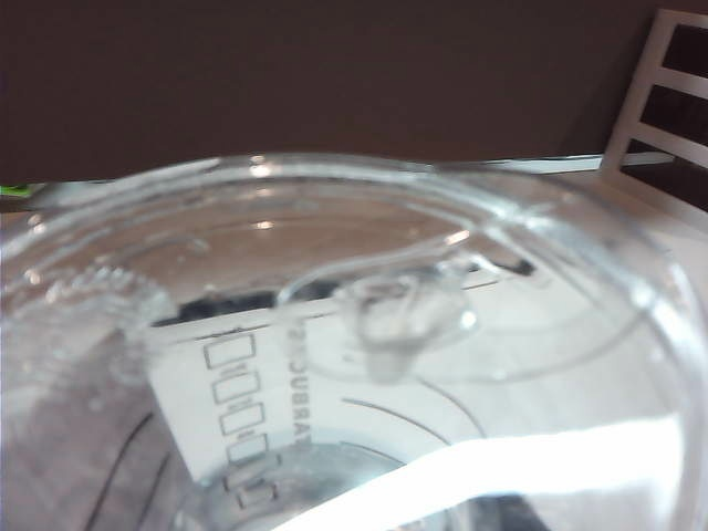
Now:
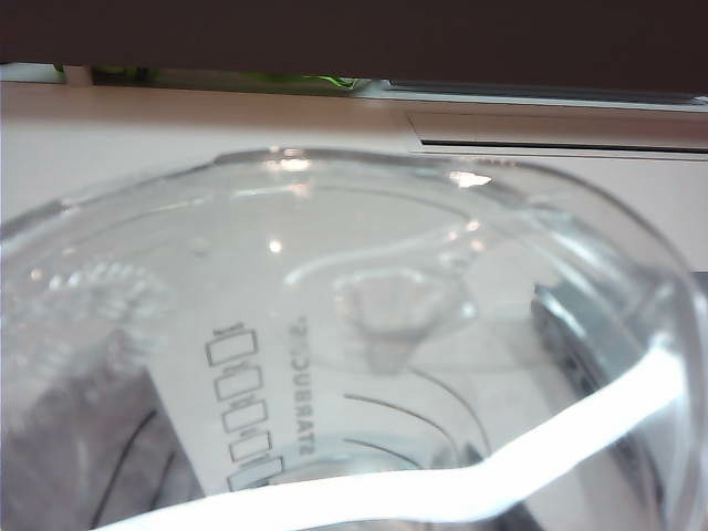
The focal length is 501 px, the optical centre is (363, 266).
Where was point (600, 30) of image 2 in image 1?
[387, 95]
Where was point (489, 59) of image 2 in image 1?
[242, 140]
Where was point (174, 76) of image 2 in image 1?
out of view
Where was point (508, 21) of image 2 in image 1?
[259, 88]
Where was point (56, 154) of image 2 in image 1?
out of view
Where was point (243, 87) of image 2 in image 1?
out of view
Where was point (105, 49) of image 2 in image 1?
out of view
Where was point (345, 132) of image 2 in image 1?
out of view
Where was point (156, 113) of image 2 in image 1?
out of view
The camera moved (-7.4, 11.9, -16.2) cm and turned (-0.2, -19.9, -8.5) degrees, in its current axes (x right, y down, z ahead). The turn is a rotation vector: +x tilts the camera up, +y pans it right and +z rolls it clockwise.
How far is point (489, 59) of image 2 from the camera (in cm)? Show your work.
In image 1: (242, 140)
Lens distortion: small
Corrected for the turn = (242, 140) rotated by (0.2, 19.9, 8.5) degrees = (438, 137)
Parallax in y = 137 - 59 = 78 px
Pixels from centre = 137 - 266 = -129 px
Depth = (focal length * move down - pixels from centre * move ahead) / parallax = (501 * 11.9 - (-129) * (-16.2)) / 78 = (5961.9 - 2089.8) / 78 = 3872.1 / 78 = 49.6 cm
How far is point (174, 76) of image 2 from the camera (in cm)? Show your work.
In image 1: out of view, so can't triangulate
Depth by eye ~ 49.9 cm
